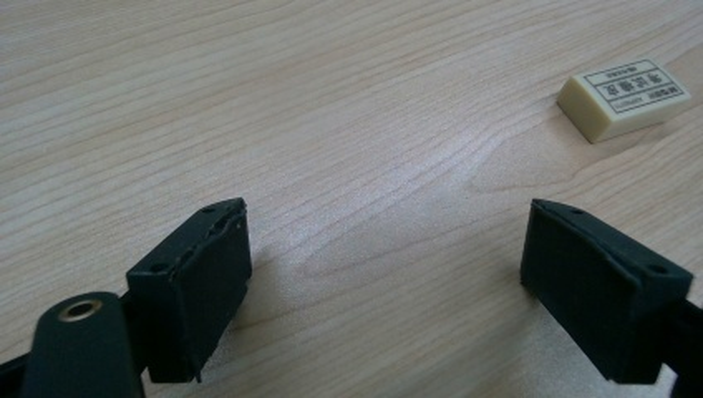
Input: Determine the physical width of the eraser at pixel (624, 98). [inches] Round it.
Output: 1
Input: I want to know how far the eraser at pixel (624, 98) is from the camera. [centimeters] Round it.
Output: 12
